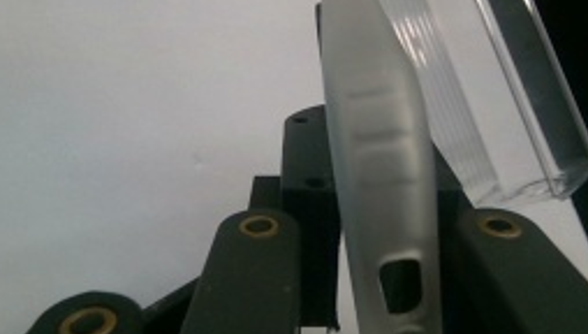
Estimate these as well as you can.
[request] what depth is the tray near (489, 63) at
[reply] Approx. 40.6 centimetres.
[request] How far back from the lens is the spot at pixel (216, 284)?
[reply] Approx. 6.5 centimetres.
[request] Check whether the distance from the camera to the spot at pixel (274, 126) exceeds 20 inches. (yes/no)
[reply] No.
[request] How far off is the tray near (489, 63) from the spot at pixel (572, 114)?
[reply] Approx. 8.1 centimetres.
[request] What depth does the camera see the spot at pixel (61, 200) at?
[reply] Approx. 17.4 centimetres.
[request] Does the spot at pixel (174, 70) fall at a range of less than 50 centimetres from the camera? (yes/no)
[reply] Yes.
